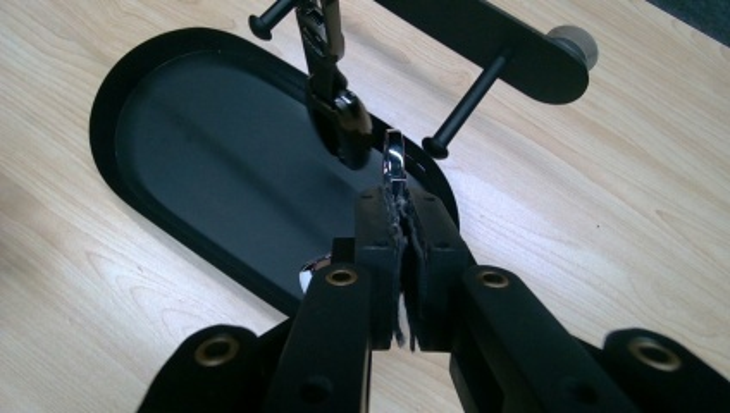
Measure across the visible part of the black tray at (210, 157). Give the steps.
Actual size ≈ 16.4 cm
Opposite edges: (173, 234), (292, 67)
Size in pixels = sqrt((292 - 173)^2 + (234 - 67)^2) = 205 px
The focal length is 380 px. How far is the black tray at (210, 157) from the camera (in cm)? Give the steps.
Distance = focal length * actual size / size in pixels = 380 * 16.4 / 205 = 30.4 cm
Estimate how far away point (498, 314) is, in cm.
6.3
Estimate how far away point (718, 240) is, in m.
0.302
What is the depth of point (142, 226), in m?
0.293
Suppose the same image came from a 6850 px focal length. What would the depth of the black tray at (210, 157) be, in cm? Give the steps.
Distance = focal length * actual size / size in pixels = 6850 * 16.4 / 205 = 548.0 cm
